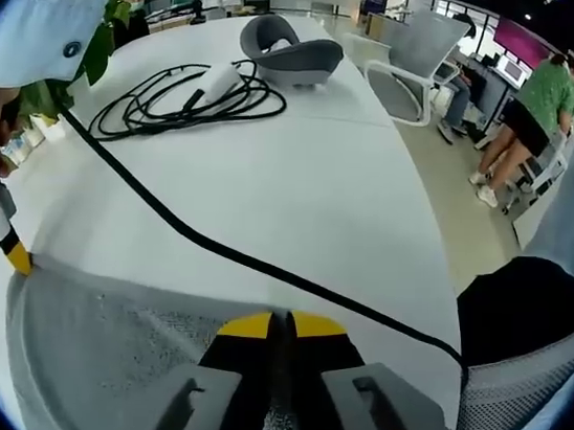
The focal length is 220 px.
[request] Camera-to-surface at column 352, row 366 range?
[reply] 63 millimeters
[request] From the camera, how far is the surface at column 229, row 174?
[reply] 185 millimeters
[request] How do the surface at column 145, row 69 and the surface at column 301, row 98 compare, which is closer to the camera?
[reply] the surface at column 301, row 98
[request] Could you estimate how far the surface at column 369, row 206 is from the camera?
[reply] 172 millimeters
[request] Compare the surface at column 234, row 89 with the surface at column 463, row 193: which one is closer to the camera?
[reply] the surface at column 234, row 89
